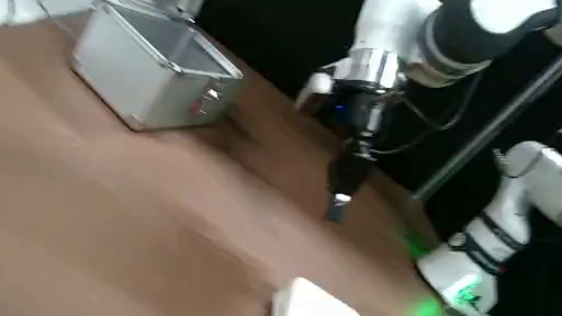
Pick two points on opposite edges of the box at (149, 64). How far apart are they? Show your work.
Physical span ≈ 26.1 cm
Endpoints: (96, 10), (207, 122)
Span in pixels = √((207 - 96)² + (122 - 10)²) = 158 px
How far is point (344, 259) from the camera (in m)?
0.794
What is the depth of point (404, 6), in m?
0.541
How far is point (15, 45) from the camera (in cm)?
60.0
